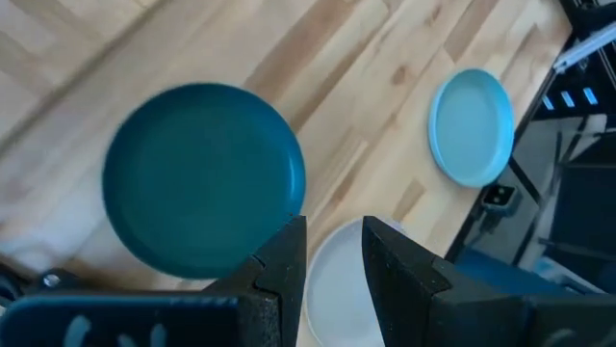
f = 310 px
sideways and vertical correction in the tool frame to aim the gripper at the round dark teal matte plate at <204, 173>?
left 124 mm, down 56 mm
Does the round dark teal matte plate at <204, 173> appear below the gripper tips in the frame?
no
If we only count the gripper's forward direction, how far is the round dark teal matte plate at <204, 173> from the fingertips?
about 217 mm
